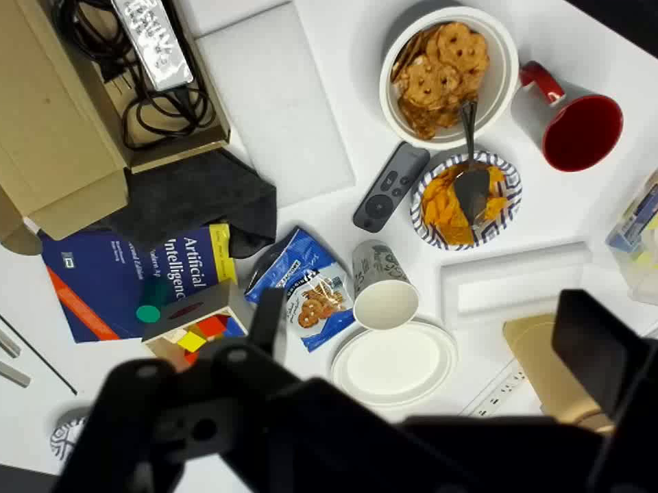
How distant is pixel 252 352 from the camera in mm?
116

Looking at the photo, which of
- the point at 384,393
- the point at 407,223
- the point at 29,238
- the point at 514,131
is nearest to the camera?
the point at 29,238

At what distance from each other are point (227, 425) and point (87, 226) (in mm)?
588

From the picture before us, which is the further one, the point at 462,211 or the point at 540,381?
the point at 540,381

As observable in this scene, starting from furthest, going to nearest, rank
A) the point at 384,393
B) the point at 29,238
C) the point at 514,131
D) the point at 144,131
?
the point at 384,393, the point at 514,131, the point at 144,131, the point at 29,238

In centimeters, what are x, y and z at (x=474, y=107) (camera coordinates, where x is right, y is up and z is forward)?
(16.8, 16.1, 58.3)

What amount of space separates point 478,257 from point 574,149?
0.749 feet

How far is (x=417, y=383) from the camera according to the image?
0.916 m

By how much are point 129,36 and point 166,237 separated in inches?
8.78

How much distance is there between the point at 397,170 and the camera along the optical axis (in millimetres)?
660

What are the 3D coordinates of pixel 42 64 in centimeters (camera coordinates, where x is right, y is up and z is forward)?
(-27.9, 17.9, 48.9)

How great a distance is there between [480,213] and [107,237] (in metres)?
0.489

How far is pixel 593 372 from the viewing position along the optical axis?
0.452ft

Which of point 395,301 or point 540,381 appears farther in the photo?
point 540,381

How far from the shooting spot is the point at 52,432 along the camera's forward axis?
0.888 m

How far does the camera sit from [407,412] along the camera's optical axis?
0.970 metres

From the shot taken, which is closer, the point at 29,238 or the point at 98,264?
the point at 29,238

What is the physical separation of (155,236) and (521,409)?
0.788m

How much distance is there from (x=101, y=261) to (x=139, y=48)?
0.941 feet

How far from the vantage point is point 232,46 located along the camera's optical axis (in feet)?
1.810

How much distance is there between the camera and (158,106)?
22.61 inches

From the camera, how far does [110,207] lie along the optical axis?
0.577 meters

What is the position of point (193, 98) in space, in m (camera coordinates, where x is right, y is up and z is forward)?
(-0.155, 0.170, 0.574)
